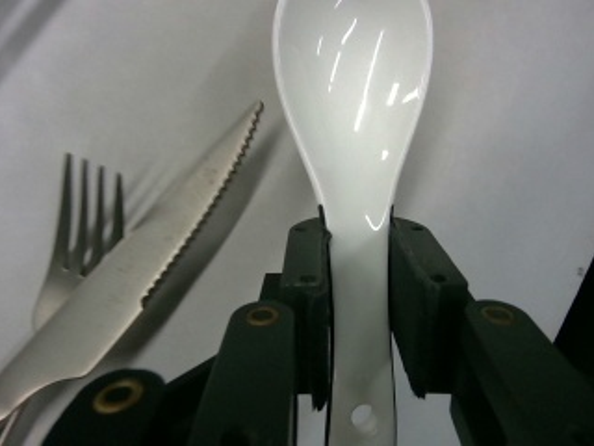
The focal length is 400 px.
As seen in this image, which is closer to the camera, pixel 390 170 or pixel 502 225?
pixel 390 170

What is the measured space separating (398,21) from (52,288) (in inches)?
5.15

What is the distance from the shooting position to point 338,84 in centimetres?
8.9

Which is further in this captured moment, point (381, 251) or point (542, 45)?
point (542, 45)

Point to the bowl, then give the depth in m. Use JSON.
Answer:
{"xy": [355, 84], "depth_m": 0.089}

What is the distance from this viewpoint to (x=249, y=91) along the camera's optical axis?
14.7 centimetres

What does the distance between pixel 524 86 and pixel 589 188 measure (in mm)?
45

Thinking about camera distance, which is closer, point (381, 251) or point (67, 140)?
point (381, 251)

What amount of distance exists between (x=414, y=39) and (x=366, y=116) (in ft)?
0.074

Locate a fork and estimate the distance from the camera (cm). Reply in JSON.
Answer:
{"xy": [77, 242], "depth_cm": 13.8}

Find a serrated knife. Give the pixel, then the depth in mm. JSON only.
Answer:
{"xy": [153, 270], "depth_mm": 122}

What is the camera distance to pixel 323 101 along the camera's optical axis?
8.9 centimetres

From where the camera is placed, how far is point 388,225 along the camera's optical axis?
88 millimetres

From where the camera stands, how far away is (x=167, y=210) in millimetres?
125

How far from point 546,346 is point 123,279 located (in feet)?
0.359

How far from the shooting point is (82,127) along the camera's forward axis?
14.5 cm

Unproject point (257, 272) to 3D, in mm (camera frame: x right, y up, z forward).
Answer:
(-13, -17, 136)

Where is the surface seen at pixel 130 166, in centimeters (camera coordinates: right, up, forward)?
(-5.8, 2.0, 14.3)

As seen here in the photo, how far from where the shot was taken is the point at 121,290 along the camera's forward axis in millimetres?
121

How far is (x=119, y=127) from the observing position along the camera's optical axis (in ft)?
0.477
